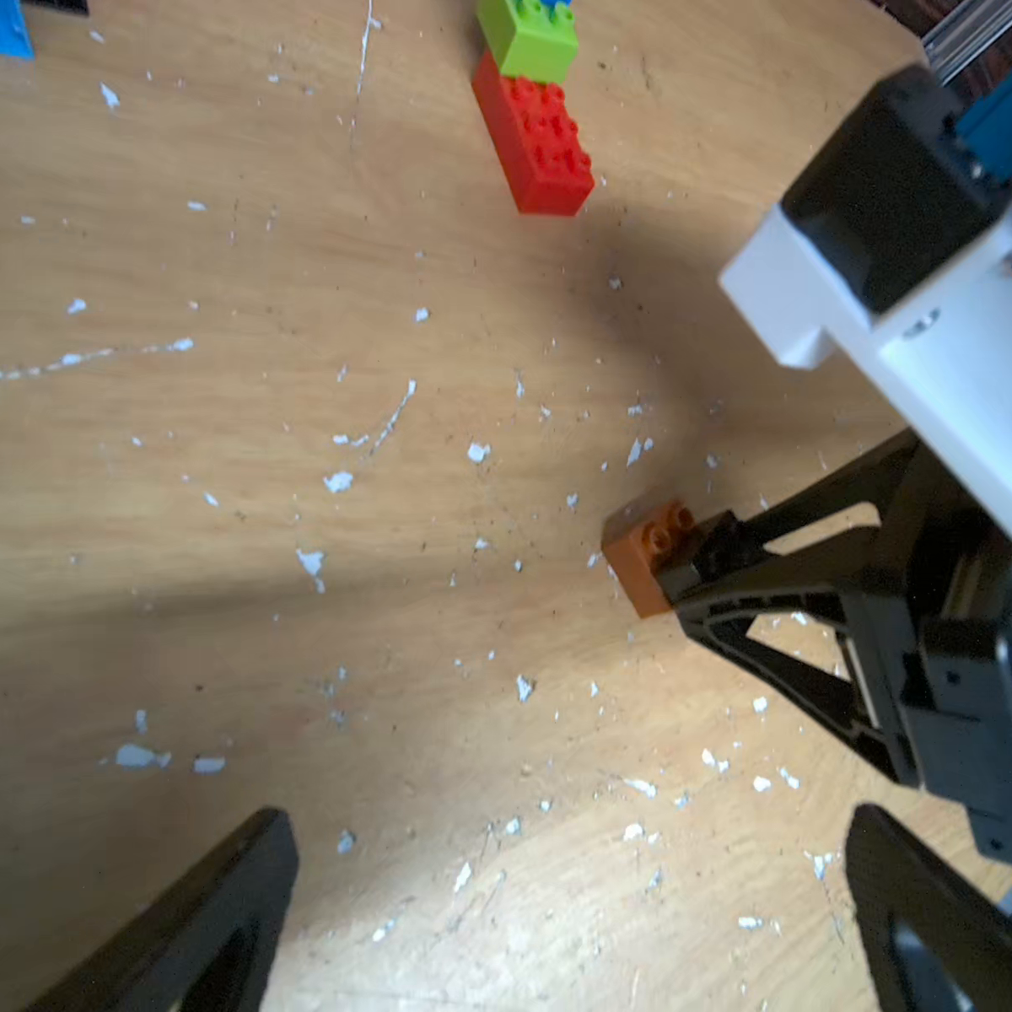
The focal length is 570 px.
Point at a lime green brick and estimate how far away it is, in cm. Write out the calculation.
Pixel: (546, 54)
Edge pixels: (487, 41), (577, 41)
Span in pixels = 577 − 487 = 90 px
Physical span ≈ 3.7 cm
Distance from the camera = focal length × physical span / span in pixels = 570 × 3.7 / 90 = 23.4 cm
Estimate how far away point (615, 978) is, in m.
0.18
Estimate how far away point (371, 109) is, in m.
0.23
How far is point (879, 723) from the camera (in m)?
0.14
